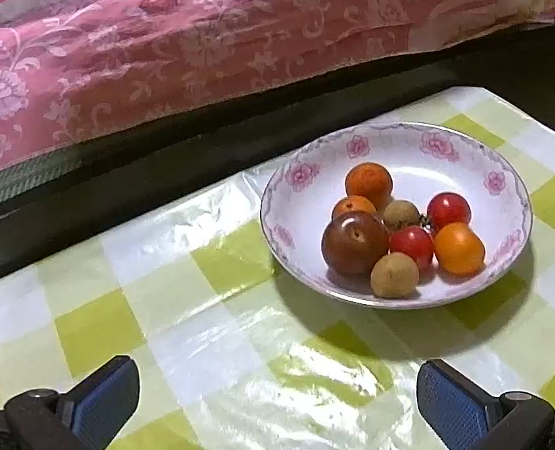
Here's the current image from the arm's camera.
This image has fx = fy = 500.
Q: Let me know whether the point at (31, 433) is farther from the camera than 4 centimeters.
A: Yep
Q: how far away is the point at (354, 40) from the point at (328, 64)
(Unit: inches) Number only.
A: 1.3
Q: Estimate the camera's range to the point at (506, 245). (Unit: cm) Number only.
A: 29.5
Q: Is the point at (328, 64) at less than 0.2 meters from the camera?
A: Nope
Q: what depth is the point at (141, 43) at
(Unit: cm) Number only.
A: 34.7
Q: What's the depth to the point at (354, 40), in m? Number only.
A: 0.411
